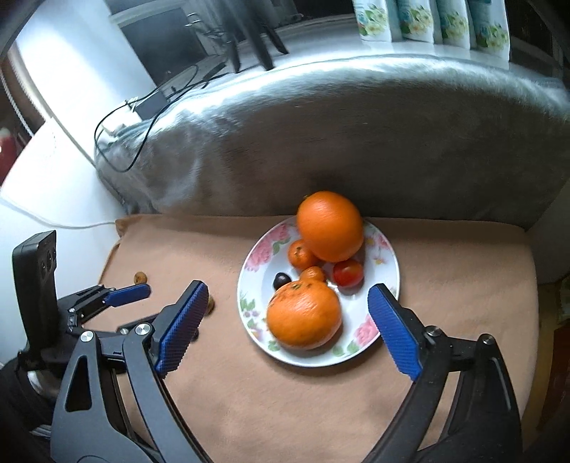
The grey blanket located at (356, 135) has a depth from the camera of 17.0 centimetres.
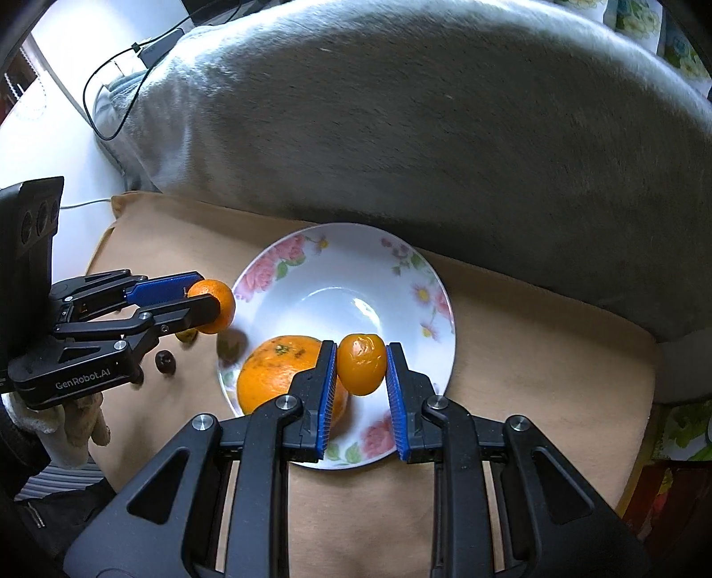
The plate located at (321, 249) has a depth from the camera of 21.1 centimetres.
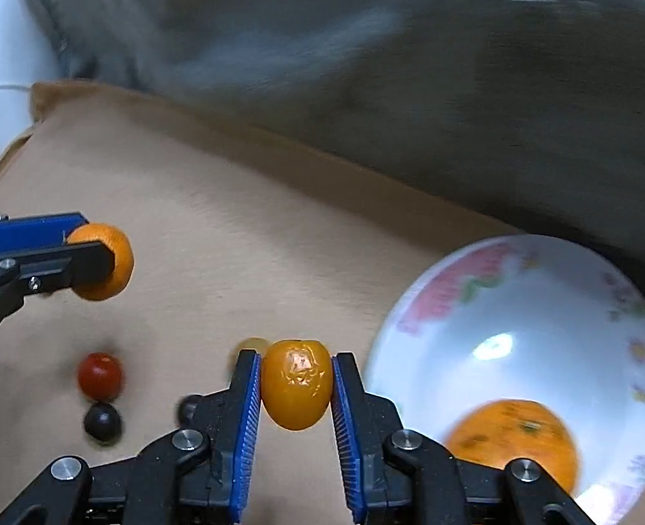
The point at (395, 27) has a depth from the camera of 12.9 centimetres.
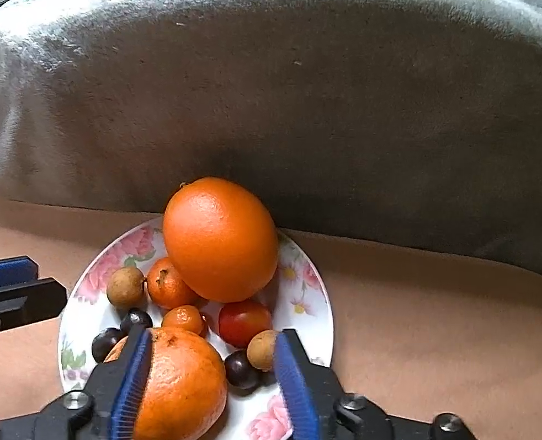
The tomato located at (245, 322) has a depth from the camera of 19.7 centimetres.
